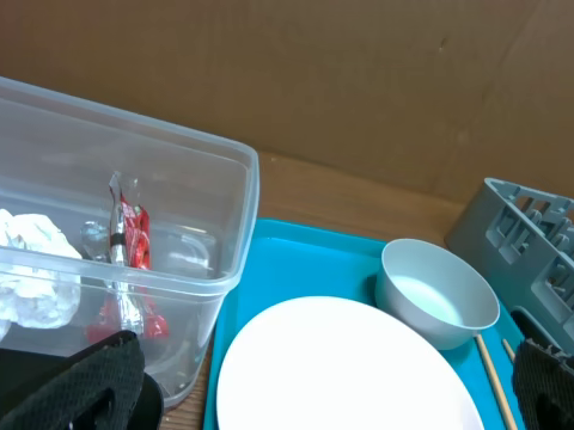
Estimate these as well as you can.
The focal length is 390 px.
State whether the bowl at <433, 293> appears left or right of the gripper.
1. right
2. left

1

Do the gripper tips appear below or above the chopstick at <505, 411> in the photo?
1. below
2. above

2

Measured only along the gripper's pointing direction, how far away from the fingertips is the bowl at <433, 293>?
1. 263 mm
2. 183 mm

1

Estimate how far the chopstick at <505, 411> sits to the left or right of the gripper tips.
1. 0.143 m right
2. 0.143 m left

1

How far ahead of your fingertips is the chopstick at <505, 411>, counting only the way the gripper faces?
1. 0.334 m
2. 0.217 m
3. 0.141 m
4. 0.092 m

3

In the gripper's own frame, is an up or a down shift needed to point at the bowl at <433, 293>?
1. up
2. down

2

